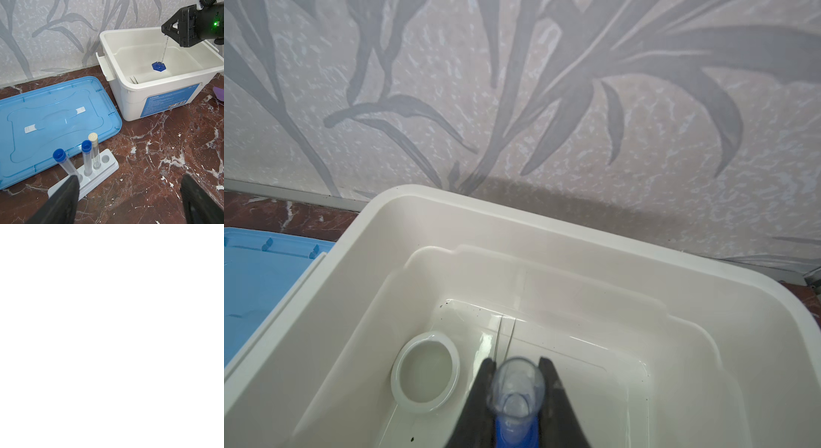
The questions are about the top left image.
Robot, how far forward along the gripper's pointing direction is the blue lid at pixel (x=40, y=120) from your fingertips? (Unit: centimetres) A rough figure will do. 28
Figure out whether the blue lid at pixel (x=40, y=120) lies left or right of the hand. left
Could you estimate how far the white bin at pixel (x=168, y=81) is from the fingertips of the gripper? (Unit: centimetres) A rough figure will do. 26
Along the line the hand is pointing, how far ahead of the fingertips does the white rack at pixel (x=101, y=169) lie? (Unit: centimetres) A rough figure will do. 15
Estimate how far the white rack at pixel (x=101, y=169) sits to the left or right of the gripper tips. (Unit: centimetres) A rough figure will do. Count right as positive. -6
